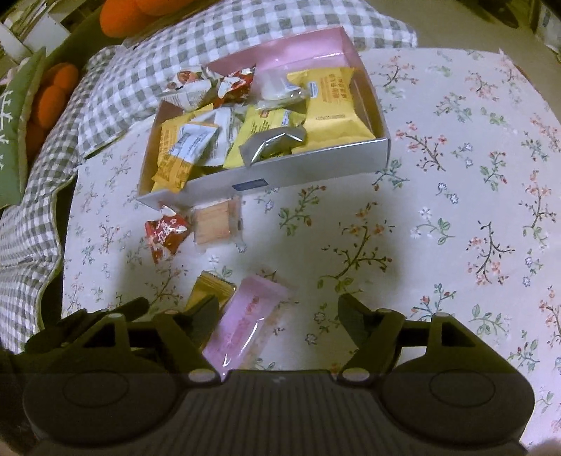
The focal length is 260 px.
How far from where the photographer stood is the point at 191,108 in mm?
277

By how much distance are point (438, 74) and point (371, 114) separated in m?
0.141

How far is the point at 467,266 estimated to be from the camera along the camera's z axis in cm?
17.2

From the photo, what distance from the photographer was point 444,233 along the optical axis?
0.611 ft

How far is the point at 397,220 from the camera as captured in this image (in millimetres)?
202

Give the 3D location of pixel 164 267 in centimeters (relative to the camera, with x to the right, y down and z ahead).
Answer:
(-12.3, 3.2, 26.5)

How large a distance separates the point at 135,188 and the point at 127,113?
0.151 meters

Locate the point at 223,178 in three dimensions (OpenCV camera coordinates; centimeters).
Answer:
(-4.7, -5.2, 22.1)

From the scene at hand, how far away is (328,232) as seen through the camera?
0.713ft

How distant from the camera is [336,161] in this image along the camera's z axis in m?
0.204

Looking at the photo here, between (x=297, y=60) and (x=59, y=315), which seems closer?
(x=297, y=60)

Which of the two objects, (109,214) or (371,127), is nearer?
(371,127)

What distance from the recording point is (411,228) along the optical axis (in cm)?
19.7

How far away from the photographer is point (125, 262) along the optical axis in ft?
0.939

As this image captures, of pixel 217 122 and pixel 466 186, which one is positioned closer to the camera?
pixel 466 186

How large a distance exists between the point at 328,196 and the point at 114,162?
348 mm

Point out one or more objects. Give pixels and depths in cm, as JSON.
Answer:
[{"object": "pink snack", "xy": [245, 323], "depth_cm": 19.6}, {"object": "grey checked blanket", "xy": [175, 53], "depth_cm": 29.4}]

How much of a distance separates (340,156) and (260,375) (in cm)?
18.0
